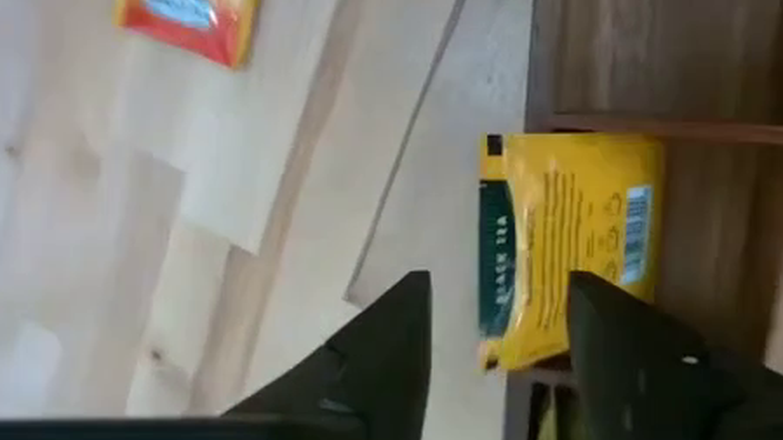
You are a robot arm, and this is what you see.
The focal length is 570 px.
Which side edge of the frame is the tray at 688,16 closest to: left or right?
right
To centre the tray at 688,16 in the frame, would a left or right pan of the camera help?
right
